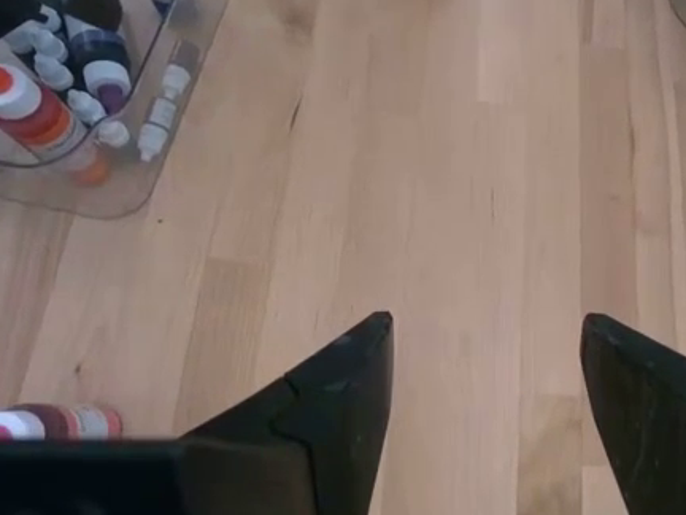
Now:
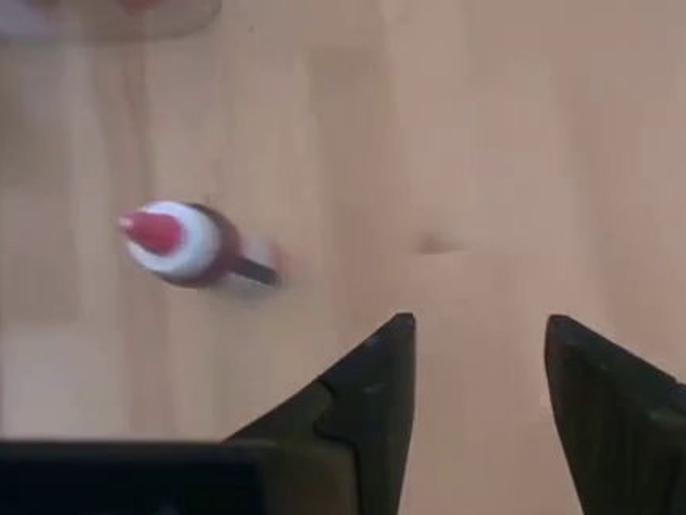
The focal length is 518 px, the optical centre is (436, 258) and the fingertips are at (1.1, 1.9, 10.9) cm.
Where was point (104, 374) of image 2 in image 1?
out of view
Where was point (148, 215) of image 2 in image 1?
out of view
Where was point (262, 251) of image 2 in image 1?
[102, 426]
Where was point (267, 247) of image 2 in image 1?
[108, 423]
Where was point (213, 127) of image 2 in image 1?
[107, 299]
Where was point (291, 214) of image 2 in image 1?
[147, 391]
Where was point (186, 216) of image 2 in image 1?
[14, 424]
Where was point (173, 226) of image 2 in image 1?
[0, 436]
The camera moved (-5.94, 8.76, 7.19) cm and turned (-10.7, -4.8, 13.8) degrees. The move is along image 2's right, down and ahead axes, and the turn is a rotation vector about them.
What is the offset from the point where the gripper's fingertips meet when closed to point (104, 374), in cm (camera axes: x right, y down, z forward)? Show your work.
In image 1: out of view, so can't triangulate
Depth by eye ≈ 27.7 cm
Right of the camera ≈ -18.0 cm
Down from the camera ≈ 6.3 cm
From the fingertips = (right, down, depth) - fingertips = (-18.0, 6.3, 27.7) - (1.1, 1.9, 10.9) = (-19.1, 4.4, 16.8) cm
Between the fingers? no
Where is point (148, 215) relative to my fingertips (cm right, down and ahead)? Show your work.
In image 1: out of view, so can't triangulate
Depth by eye ≈ 18.7 cm
Right of the camera = (x - centre x) · depth / focal length = (148 - 436) · 18.7 / 518 = -10.4 cm
Down from the camera = (y - centre y) · depth / focal length = (215 - 258) · 18.7 / 518 = -1.6 cm
From the fingertips = (right, down, depth) - fingertips = (-10.4, -1.6, 18.7) - (1.1, 1.9, 10.9) = (-11.5, -3.5, 7.8) cm
Between the fingers? no
